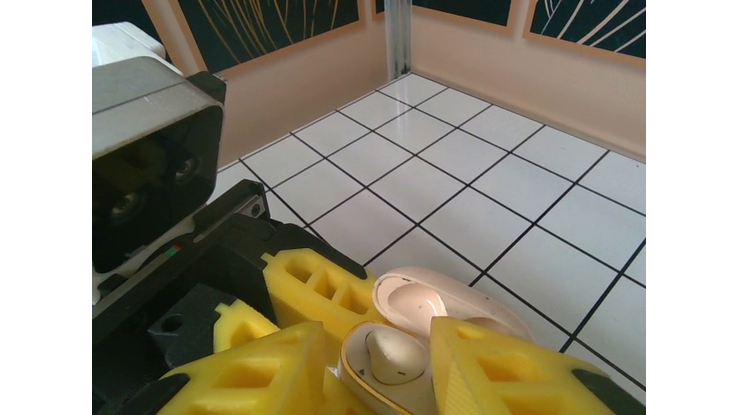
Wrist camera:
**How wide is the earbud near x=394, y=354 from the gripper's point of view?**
From the image, the width of the earbud near x=394, y=354 is estimated at 1.6 centimetres.

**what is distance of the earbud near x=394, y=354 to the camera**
The earbud near x=394, y=354 lies at roughly 9.9 centimetres from the camera.

